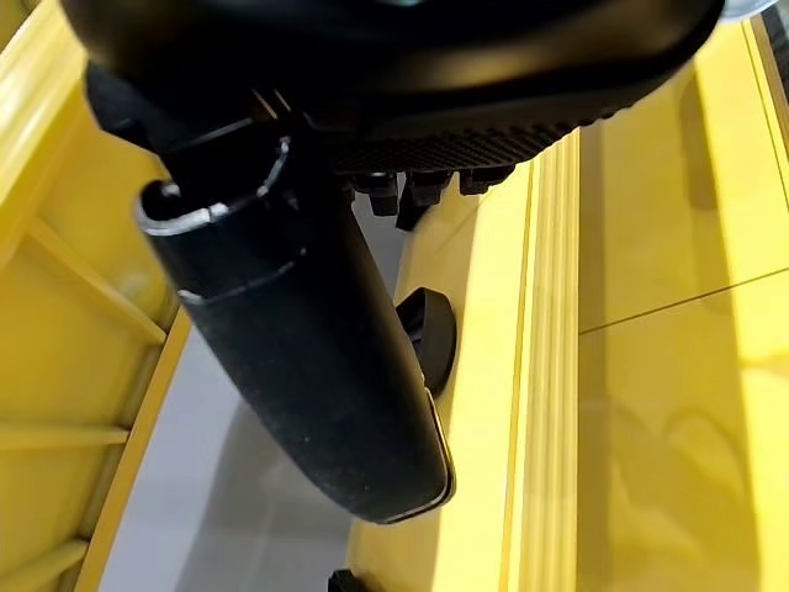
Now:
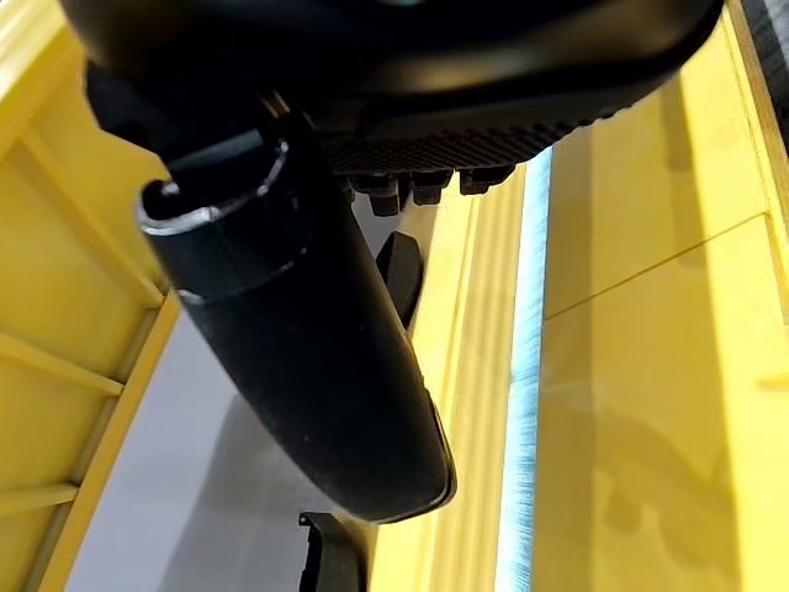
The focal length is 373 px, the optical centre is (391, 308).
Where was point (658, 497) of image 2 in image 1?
[673, 552]
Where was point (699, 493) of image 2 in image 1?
[716, 555]
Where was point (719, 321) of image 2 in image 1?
[743, 376]
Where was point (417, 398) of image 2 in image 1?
on the gripper
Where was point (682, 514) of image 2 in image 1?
[697, 574]
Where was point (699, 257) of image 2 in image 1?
[724, 301]
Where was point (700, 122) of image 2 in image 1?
[727, 157]
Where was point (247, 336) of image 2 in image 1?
on the gripper
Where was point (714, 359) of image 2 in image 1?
[737, 416]
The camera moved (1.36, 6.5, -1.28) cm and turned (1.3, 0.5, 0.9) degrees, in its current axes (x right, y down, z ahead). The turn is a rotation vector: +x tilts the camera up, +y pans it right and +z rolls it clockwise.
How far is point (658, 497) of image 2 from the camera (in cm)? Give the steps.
In image 1: (673, 552)
Lens distortion: small
Without the rotation = (673, 552) rotated by (-1.3, -0.5, -0.9) degrees = (676, 558)
Shift in y = 558 - 497 = 61 px
Pixels from centre = 558 - 308 = 250 px
Depth = (focal length · move down - pixels from centre · move ahead) / shift = (373 · 6.5 - 250 · (-1.28)) / 61 = (2424.5 - (-320)) / 61 = 2744.5 / 61 = 45.0 cm
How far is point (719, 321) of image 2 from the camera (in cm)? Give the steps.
In image 1: (743, 376)
Lens distortion: small
Without the rotation = (743, 376) rotated by (-1.3, -0.5, -0.9) degrees = (739, 379)
Shift in y = 379 - 321 = 58 px
Pixels from centre = 379 - 308 = 71 px
Depth = (focal length · move down - pixels from centre · move ahead) / shift = (373 · 6.5 - 71 · (-1.28)) / 58 = (2424.5 - (-90.88)) / 58 = 2515.38 / 58 = 43.4 cm
